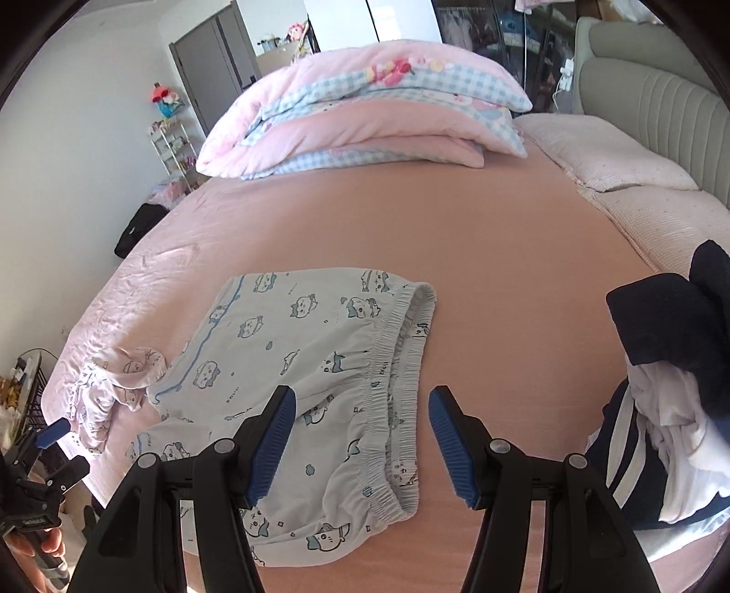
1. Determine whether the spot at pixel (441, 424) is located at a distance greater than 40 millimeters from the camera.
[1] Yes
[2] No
1
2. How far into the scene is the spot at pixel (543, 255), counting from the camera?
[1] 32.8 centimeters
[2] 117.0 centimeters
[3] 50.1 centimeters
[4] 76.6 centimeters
1
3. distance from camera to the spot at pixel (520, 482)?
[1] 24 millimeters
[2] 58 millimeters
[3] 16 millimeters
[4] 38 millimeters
2
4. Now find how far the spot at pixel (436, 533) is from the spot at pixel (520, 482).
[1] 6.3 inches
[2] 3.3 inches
1
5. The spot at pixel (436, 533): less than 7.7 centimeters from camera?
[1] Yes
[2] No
2
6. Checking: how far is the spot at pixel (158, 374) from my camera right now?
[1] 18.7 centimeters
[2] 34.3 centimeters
2
